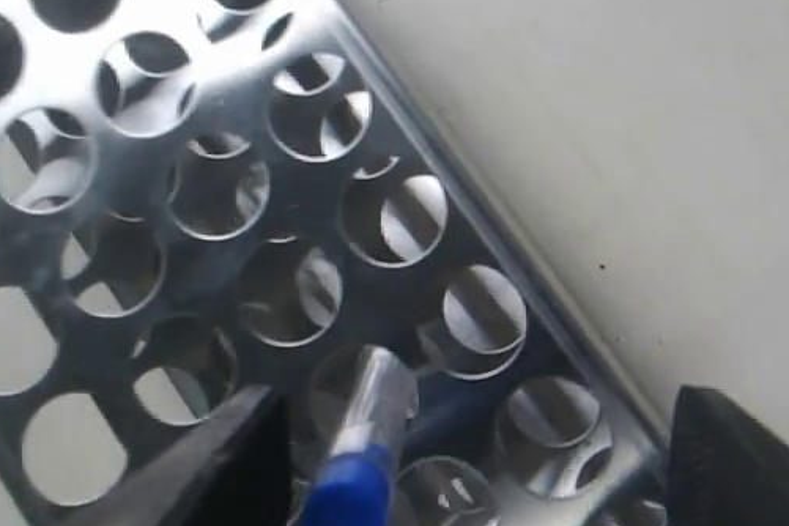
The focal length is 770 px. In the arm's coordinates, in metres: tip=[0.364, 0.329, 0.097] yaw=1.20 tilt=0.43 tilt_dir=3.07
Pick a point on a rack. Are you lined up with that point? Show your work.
Rack: at (476, 222)
Going straight down, the gripper lands at: (498, 412)
Offset right in the image ≈ -0.005 m
Offset up in the image ≈ 0.036 m
Image right, in the arm's axes = (cos(yaw), sin(yaw)) = (cos(1.20), sin(1.20)) = (0.362, 0.932)
Image up, in the arm's axes = (-sin(yaw), cos(yaw)) = (-0.932, 0.362)
Move = offset right × image right + offset up × image up = -0.005 × (0.362, 0.932) + 0.036 × (-0.932, 0.362) = (-0.035, 0.008) m
Goal = tip + move = (0.364, 0.329) + (-0.035, 0.008) = (0.329, 0.337) m
Length of the move = √((-0.035)² + 0.008²) = 0.036 m
Lined up (within 0.02 m)? 0.036 ≥ 0.02, so no
